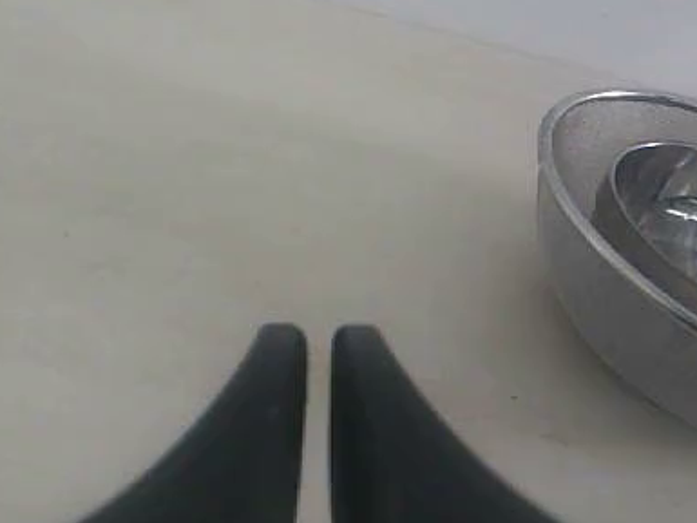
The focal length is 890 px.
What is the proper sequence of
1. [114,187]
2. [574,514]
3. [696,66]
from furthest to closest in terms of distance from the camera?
[696,66]
[114,187]
[574,514]

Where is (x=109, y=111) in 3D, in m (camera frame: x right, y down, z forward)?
(-0.129, -0.081, 0.474)

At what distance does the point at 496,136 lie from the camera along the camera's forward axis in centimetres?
56.9

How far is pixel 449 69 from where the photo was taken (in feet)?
2.06

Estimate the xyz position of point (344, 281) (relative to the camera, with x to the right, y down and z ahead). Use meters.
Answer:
(-0.002, 0.009, 0.418)

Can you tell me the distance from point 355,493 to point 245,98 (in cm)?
45.2

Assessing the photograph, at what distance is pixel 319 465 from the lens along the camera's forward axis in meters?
0.34

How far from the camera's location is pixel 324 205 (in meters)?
0.46

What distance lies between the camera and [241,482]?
0.08 meters

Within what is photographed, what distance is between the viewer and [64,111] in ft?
1.52

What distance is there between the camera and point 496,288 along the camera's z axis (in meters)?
0.45

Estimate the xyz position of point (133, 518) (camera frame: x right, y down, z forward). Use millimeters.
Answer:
(-17, 20, 70)

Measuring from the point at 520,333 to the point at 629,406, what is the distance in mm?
56

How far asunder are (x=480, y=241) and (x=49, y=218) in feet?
0.71

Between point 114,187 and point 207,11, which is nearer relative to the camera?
point 114,187

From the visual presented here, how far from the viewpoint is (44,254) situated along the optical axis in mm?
379

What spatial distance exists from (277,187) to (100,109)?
0.350 feet

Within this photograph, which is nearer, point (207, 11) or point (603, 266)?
point (603, 266)

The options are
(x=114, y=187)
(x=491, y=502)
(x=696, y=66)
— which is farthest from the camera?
(x=696, y=66)

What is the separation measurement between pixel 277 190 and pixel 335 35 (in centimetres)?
20.9

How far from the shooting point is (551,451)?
0.37 meters

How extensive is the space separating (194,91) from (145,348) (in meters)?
0.21

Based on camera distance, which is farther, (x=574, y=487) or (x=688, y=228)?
(x=688, y=228)
